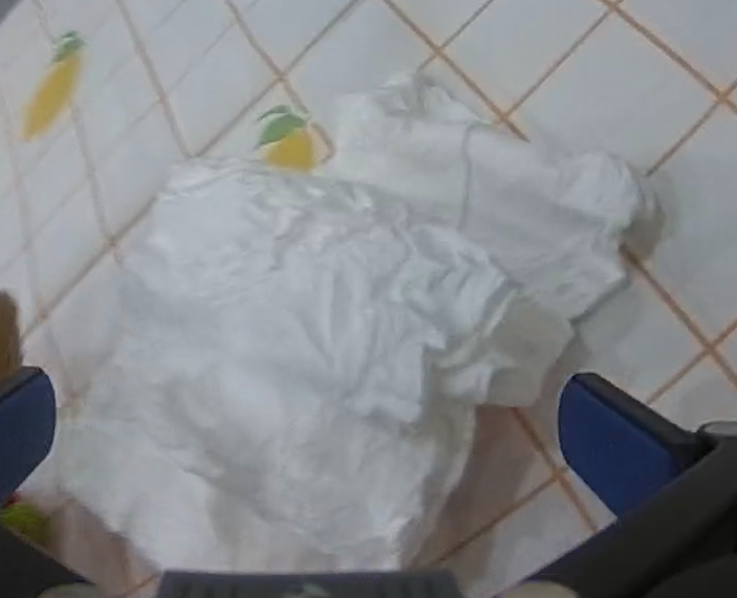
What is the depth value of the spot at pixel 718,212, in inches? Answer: 6.3 in.
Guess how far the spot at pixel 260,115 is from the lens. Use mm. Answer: 265 mm.
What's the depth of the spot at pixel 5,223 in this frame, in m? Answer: 0.338 m.
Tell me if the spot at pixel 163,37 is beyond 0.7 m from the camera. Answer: No.
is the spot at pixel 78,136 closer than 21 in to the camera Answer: Yes.
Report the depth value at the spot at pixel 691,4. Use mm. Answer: 175 mm.
